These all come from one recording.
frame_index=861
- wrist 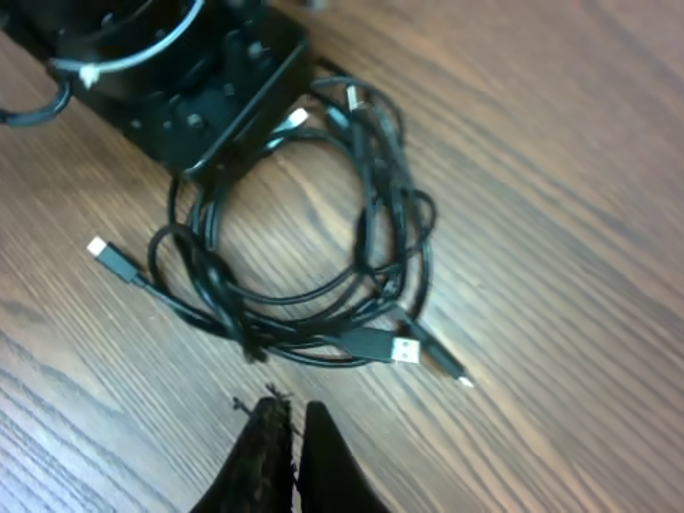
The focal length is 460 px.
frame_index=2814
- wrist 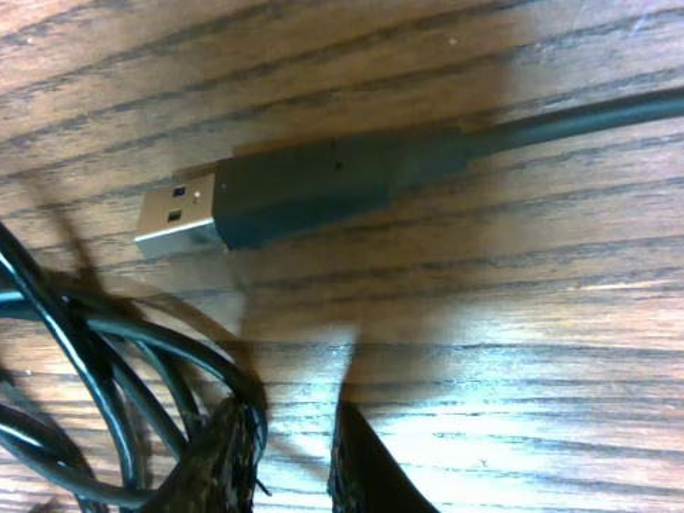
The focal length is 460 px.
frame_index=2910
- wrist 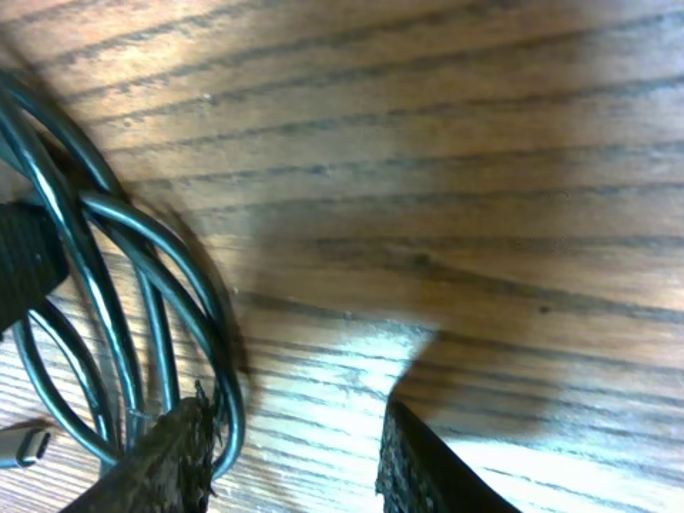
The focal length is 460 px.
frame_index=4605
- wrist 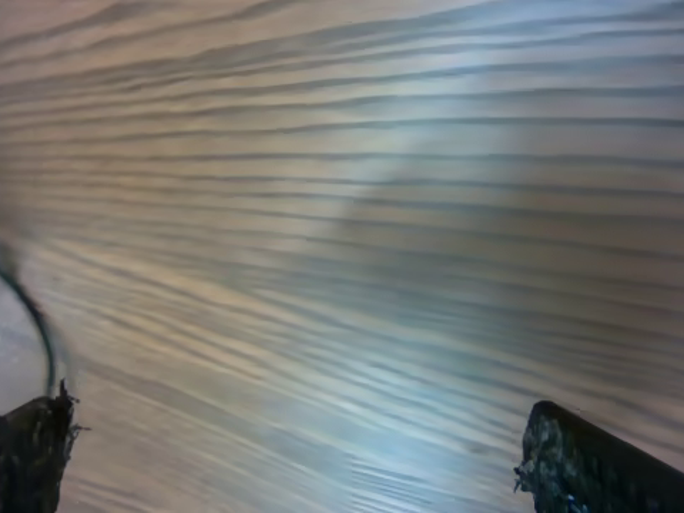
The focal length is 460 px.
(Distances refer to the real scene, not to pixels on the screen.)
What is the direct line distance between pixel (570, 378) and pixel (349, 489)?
Straight line: 0.116 metres.

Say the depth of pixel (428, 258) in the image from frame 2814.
0.082 metres from the camera.

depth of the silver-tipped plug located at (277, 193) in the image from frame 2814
Somewhere near 0.072 metres.

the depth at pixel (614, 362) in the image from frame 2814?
0.087 metres.

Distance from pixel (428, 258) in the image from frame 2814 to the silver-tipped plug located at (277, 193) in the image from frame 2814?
The distance is about 0.029 metres.

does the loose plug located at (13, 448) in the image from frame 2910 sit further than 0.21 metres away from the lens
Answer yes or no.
No

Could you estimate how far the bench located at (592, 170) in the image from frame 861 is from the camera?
0.285 metres.

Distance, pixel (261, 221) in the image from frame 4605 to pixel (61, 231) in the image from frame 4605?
Looks like 0.129 metres.

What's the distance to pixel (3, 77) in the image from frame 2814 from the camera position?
It's 0.074 metres away.

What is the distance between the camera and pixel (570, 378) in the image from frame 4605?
About 0.174 metres.

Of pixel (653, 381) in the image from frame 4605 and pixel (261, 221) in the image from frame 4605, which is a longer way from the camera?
Pixel (261, 221) in the image from frame 4605 is the more distant one.

